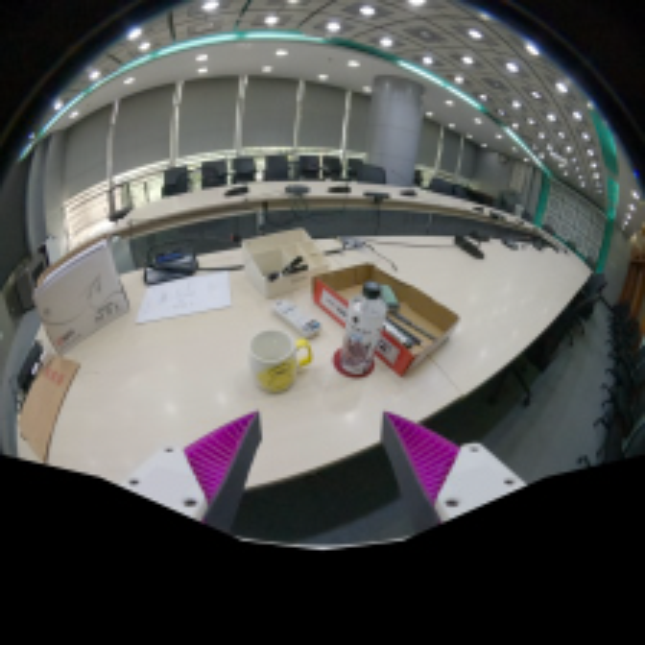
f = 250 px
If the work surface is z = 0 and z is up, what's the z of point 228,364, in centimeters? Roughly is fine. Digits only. 0
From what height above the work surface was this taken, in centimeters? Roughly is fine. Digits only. 40
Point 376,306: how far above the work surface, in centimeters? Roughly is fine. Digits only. 16
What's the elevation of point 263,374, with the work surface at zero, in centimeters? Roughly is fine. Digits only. 5
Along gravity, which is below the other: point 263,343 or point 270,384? point 270,384
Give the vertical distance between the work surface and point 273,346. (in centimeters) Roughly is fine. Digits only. 6
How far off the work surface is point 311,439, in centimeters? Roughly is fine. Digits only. 0
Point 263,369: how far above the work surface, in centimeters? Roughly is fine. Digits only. 7
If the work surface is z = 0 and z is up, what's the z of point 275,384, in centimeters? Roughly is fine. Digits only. 3
